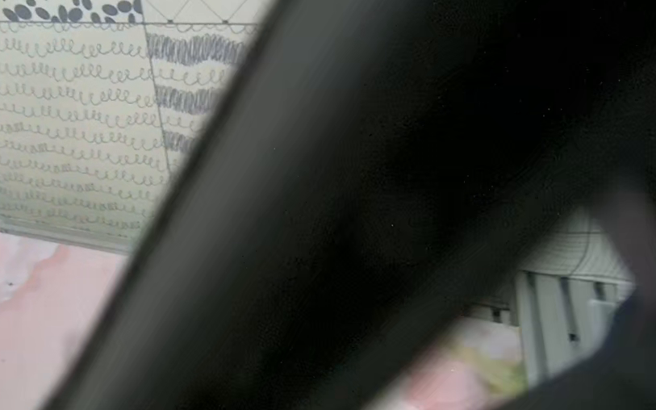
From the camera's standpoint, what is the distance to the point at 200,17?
1.747 ft

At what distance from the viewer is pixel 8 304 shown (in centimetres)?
57.4

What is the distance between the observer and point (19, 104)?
0.627m

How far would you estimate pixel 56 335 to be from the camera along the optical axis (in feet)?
1.804

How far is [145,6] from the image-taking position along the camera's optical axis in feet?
1.743

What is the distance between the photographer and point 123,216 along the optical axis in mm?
715

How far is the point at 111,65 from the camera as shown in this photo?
57.7 centimetres

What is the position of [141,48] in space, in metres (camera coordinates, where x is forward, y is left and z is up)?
(0.560, 0.199, 0.158)

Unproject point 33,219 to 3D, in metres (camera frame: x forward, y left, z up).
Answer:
(0.754, 0.449, -0.020)

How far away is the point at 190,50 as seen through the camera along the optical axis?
1.820 feet

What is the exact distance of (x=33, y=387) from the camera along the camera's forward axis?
49.9 cm
